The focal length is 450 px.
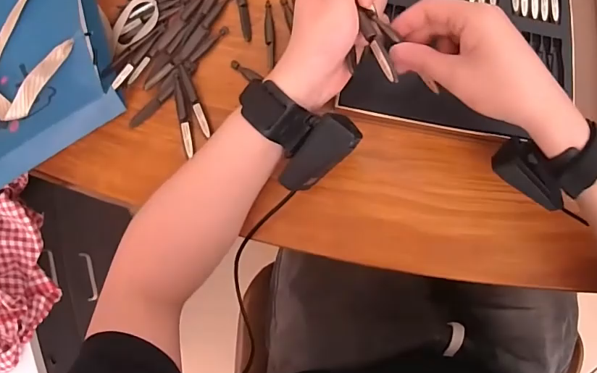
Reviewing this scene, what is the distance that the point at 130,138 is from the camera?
0.415m

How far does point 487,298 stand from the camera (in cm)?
54.1

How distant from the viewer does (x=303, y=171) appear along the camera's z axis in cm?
34.9

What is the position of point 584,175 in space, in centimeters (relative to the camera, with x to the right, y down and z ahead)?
(19.5, 0.1, 26.2)

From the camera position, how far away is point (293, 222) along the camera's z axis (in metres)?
0.385

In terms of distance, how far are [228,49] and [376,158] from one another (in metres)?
0.182

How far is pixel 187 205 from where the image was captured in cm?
33.0

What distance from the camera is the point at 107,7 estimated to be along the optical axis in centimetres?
44.6

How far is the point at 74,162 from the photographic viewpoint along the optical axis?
16.80 inches

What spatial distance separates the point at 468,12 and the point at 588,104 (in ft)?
0.637

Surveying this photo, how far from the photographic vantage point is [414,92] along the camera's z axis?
1.226 feet

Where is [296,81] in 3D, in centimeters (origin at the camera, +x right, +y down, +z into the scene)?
(-0.2, -7.7, 32.3)

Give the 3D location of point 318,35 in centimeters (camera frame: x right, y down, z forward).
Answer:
(1.4, -10.9, 30.9)

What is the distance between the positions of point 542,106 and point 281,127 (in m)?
0.192

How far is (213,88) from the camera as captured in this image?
418 millimetres

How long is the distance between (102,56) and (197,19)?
0.381 ft
